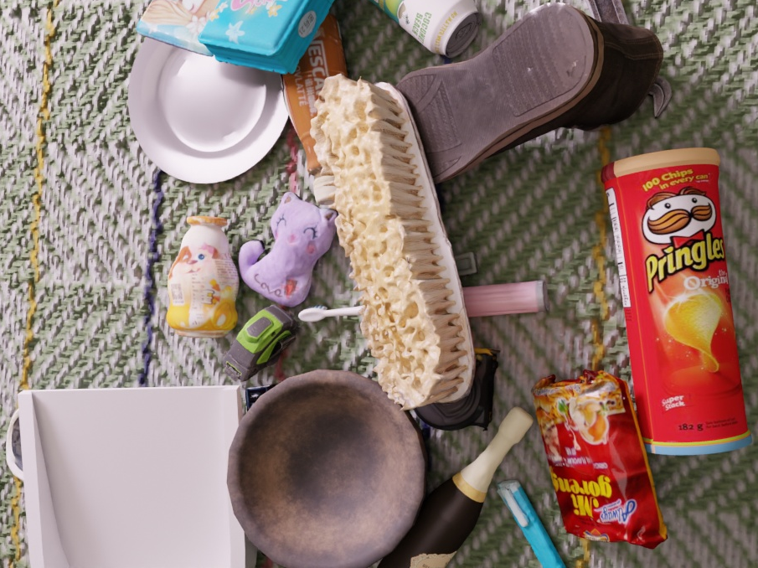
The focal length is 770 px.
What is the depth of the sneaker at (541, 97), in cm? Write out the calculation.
Opposite edges: (413, 119), (657, 38)
True size across the line of sight ≈ 20.7 cm
Size in the image = √((657 − 413)² + (119 − 38)²) = 257 px
Depth = focal length × true size ÷ size in the image = 770 × 20.7 ÷ 257 = 62.0 cm
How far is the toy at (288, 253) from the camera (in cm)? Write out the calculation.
Opposite edges: (308, 202), (264, 297)
True size across the line of sight ≈ 9.4 cm
Size in the image = √((308 − 264)² + (297 − 202)²) = 105 px
Depth = focal length × true size ÷ size in the image = 770 × 9.4 ÷ 105 = 68.9 cm
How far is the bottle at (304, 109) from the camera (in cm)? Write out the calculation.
Opposite edges: (336, 23), (317, 202)
True size across the line of sight ≈ 15.8 cm
Size in the image = √((336 − 317)² + (202 − 23)²) = 180 px
Depth = focal length × true size ÷ size in the image = 770 × 15.8 ÷ 180 = 67.6 cm
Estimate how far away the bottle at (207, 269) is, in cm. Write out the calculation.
Opposite edges: (206, 215), (200, 337)
True size across the line of sight ≈ 11.0 cm
Size in the image = √((206 − 200)² + (337 − 215)²) = 122 px
Depth = focal length × true size ÷ size in the image = 770 × 11.0 ÷ 122 = 69.4 cm
